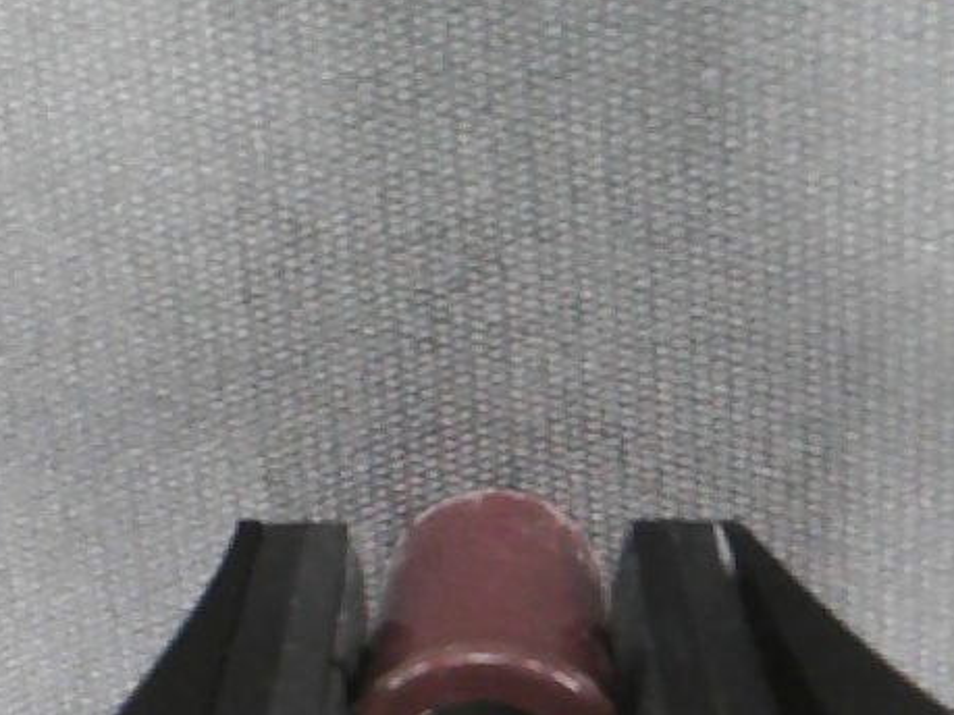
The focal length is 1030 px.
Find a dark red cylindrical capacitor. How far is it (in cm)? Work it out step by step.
Location: (491, 653)
Edge pixels: (368, 671), (610, 671)
Apparent span = 610 - 368 = 242 px
Actual span ≈ 2.2 cm
Depth = focal length * actual span / apparent span = 1030 * 2.2 / 242 = 9.4 cm
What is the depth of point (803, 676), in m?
0.079
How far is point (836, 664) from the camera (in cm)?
8.0
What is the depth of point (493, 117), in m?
0.127
